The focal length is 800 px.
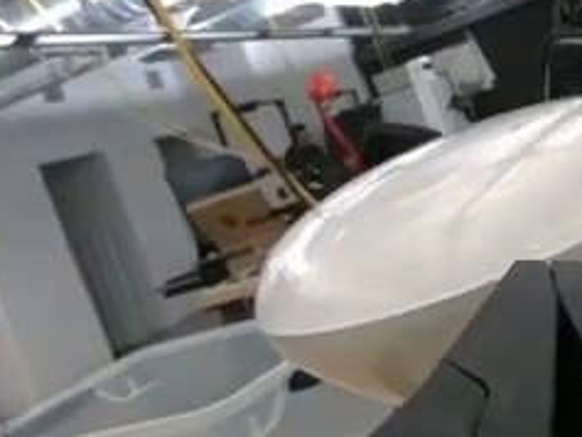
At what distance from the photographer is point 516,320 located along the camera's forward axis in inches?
3.21

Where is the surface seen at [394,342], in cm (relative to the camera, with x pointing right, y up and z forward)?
(1.7, -2.0, 13.2)

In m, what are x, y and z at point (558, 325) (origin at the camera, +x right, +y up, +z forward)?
(0.028, -0.012, 0.082)

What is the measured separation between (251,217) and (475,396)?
266.3 cm

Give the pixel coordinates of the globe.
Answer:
(482, 241)

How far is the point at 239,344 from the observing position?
1167 mm

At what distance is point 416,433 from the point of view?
6.2 centimetres

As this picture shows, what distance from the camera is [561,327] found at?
82 millimetres

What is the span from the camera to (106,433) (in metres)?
0.829

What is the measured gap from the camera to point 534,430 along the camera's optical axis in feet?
0.198

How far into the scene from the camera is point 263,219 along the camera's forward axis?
8.893ft

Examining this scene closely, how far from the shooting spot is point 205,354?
3.884 feet
